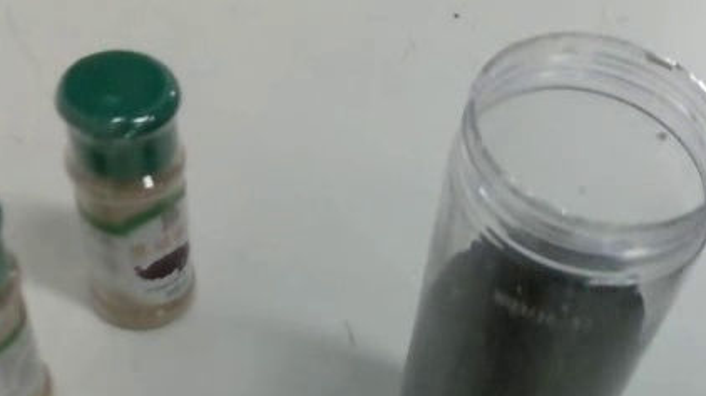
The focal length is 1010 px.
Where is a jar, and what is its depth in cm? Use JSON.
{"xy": [117, 97], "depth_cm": 31.0}
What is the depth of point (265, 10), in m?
0.496
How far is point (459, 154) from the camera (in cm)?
22.9
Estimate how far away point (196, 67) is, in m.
0.466
